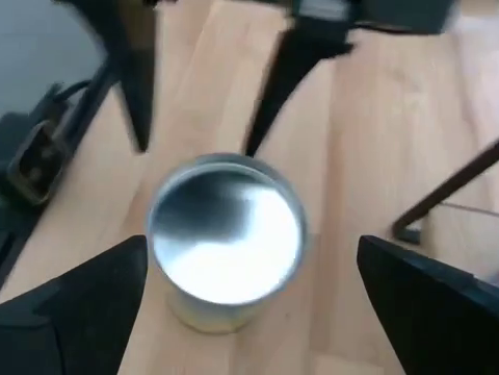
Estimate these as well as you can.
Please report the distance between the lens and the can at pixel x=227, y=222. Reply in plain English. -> The distance between the lens and the can at pixel x=227, y=222 is 14.8 centimeters.
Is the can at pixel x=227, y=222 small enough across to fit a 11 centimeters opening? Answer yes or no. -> Yes
